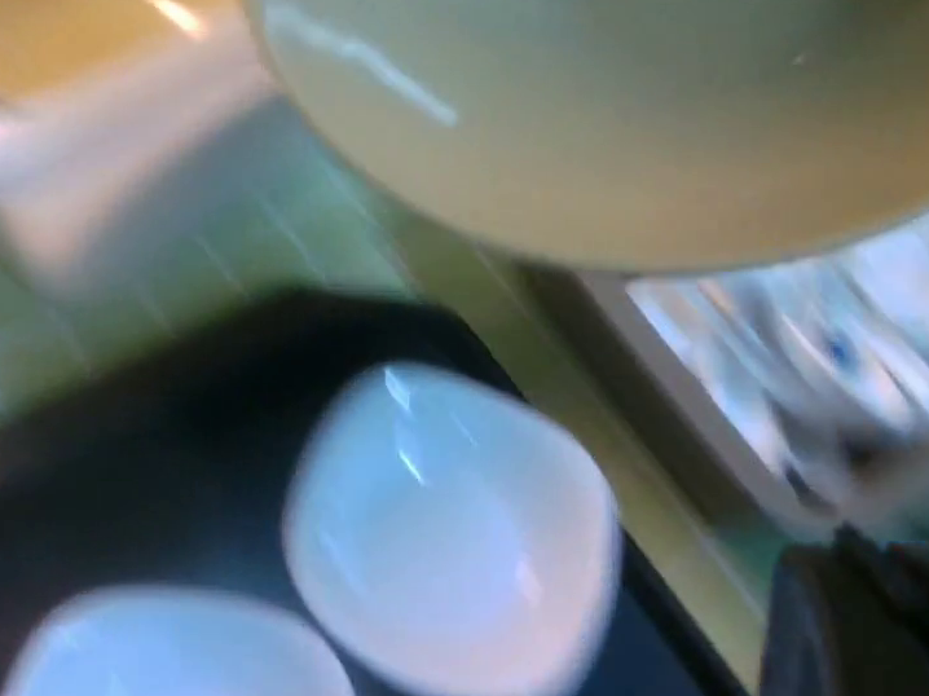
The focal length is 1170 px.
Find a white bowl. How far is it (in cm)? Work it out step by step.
Pixel: (168, 675)
Edges: (9, 677), (347, 677)
Size in pixels = 347 - 9 = 338 px
Physical size ≈ 12.1 cm
Depth = focal length * physical size / size in pixels = 1170 * 12.1 / 338 = 41.9 cm
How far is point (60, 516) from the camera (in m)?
0.481
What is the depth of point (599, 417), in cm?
55.0
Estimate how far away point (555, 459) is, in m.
0.498
